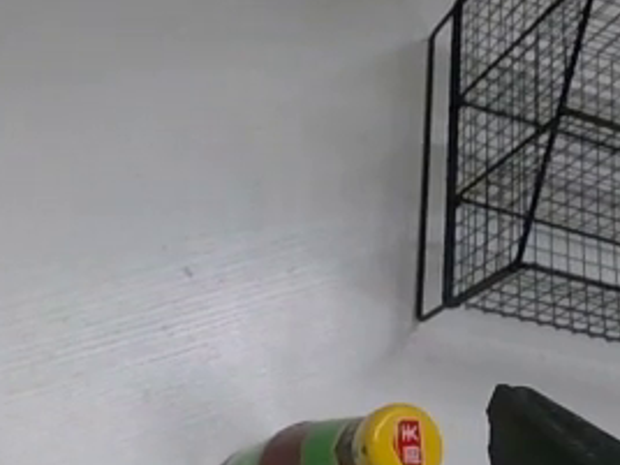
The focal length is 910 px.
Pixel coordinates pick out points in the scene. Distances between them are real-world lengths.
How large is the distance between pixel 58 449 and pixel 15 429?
2.6 centimetres

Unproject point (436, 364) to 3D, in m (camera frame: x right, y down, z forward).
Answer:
(0.080, 0.084, 0.573)

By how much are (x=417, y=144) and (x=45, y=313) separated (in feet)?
0.920

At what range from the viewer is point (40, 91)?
545mm

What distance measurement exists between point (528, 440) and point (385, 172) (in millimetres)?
494

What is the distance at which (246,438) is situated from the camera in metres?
0.510

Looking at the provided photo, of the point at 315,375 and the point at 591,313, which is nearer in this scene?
the point at 315,375

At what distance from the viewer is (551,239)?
63.7cm

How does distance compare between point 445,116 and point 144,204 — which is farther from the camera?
point 445,116

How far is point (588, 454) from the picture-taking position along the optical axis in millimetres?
108

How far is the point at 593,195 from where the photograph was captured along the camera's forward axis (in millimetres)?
672

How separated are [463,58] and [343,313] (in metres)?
0.218

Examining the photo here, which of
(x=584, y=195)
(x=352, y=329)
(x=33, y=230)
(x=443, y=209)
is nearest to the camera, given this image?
(x=33, y=230)

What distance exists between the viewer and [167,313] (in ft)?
1.710

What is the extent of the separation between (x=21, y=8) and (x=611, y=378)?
0.455 meters

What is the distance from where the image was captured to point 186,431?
49.9 cm

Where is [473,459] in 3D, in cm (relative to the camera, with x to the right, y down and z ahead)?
(10.1, 14.1, 55.8)

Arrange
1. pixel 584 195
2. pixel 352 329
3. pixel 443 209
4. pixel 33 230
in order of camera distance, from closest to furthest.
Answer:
pixel 33 230 → pixel 352 329 → pixel 443 209 → pixel 584 195

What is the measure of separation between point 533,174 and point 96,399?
34.6cm

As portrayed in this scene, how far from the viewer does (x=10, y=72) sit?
1.778ft

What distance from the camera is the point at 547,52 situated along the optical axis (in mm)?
691

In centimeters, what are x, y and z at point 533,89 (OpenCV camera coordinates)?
(16.3, -10.4, 67.9)

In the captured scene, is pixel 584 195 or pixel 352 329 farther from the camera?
pixel 584 195
